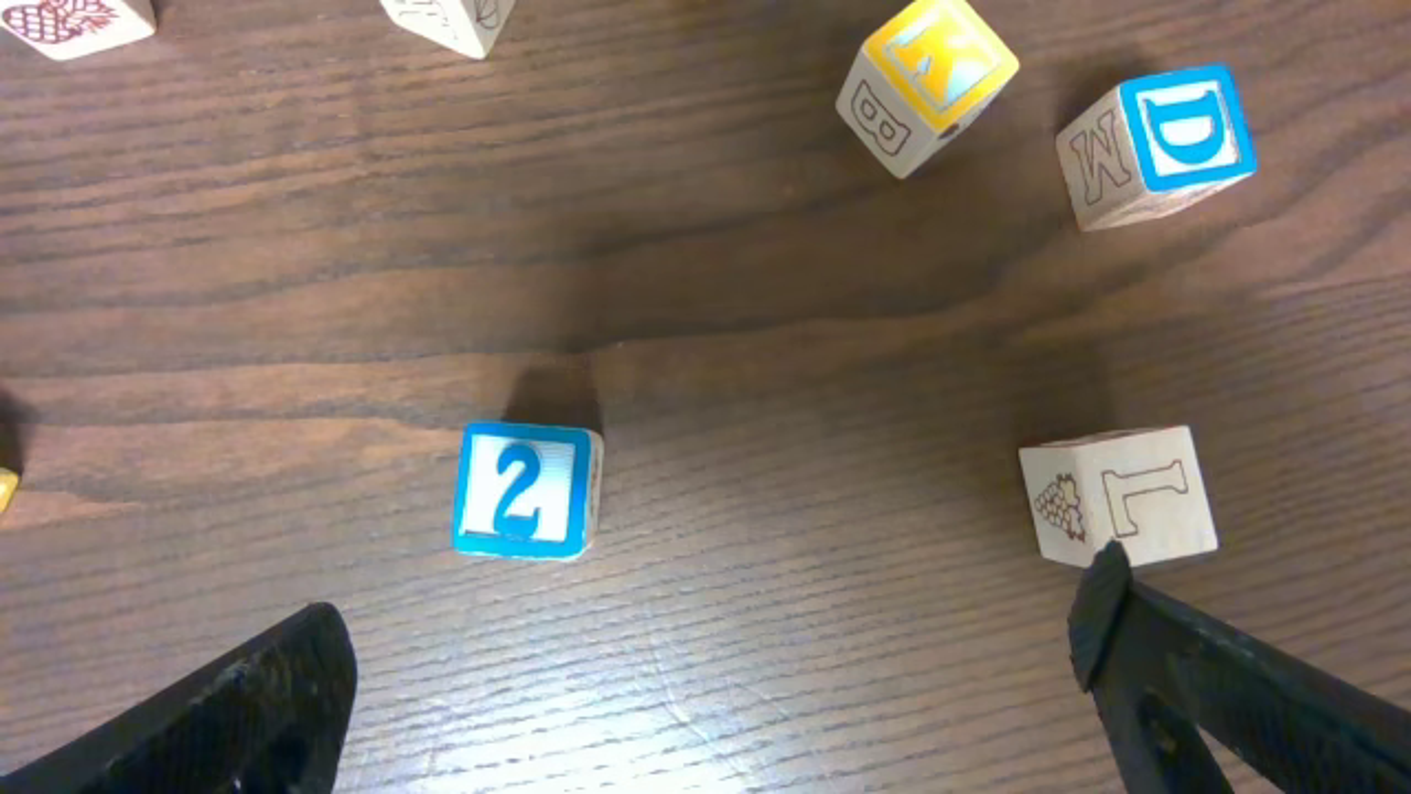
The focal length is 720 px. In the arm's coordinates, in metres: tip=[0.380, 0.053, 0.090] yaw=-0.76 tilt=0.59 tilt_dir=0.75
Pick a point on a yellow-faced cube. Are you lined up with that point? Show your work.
Yellow-faced cube: pixel (933, 67)
Spot straight below the gripper: (683, 584)
Offset right in the picture ≈ 0.061 m
Offset up in the picture ≈ 0.131 m
Picture right, in the arm's axes = (cos(yaw), sin(yaw)) = (cos(-0.76), sin(-0.76)) = (0.725, -0.689)
Picture up, in the arm's axes = (-sin(yaw), cos(yaw)) = (0.689, 0.725)
Move = offset right × picture right + offset up × picture up = 0.061 × (0.725, -0.689) + 0.131 × (0.689, 0.725) = (0.134, 0.053) m
New position = tip + move = (0.380, 0.053) + (0.134, 0.053) = (0.514, 0.106) m
Distance to move = √(0.134² + 0.053²) = 0.144 m
Lined up (within 0.02 m)? 0.144 ≥ 0.02, so no
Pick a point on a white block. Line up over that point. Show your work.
White block: pixel (1114, 486)
Spot straight below the gripper: (683, 584)
Offset right in the picture ≈ 0.102 m
Offset up in the picture ≈ 0.026 m
Picture right, in the arm's axes = (cos(yaw), sin(yaw)) = (cos(-0.76), sin(-0.76)) = (0.725, -0.689)
Picture up, in the arm's axes = (-sin(yaw), cos(yaw)) = (0.689, 0.725)
Move = offset right × picture right + offset up × picture up = 0.102 × (0.725, -0.689) + 0.026 × (0.689, 0.725) = (0.092, -0.051) m
New position = tip + move = (0.380, 0.053) + (0.092, -0.051) = (0.472, 0.002) m
Distance to move = √(0.092² + (-0.051)²) = 0.105 m
Already lined up (within 0.02 m)? 0.105 ≥ 0.02, so no
